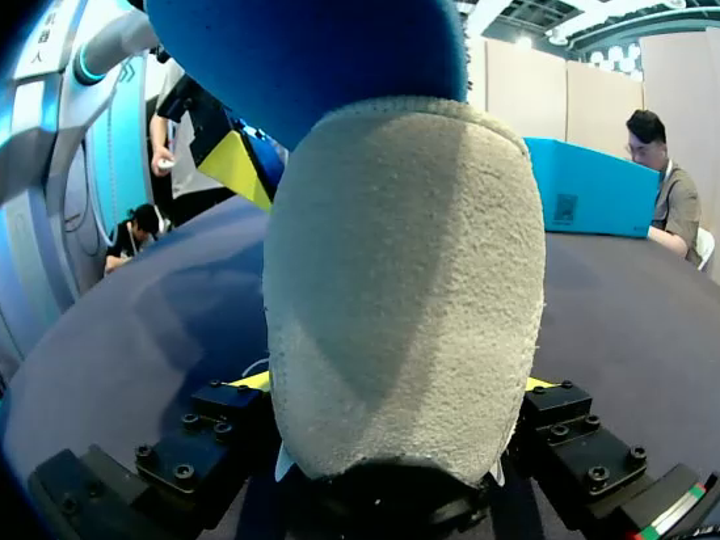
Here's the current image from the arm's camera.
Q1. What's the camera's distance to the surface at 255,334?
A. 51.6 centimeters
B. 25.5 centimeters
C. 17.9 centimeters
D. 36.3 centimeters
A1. C

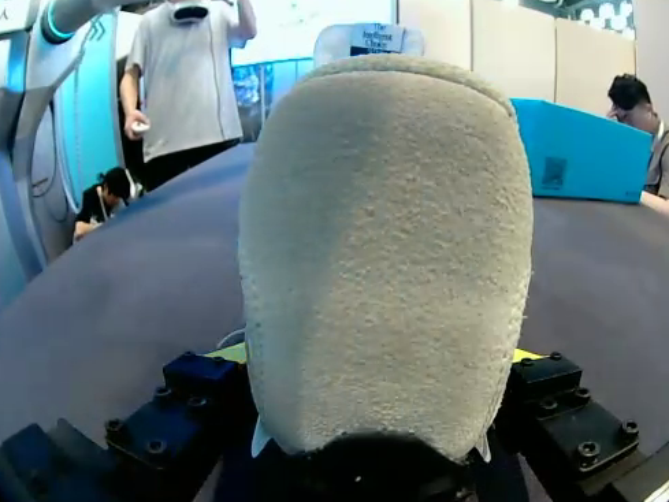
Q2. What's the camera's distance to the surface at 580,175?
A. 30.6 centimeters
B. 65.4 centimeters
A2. A

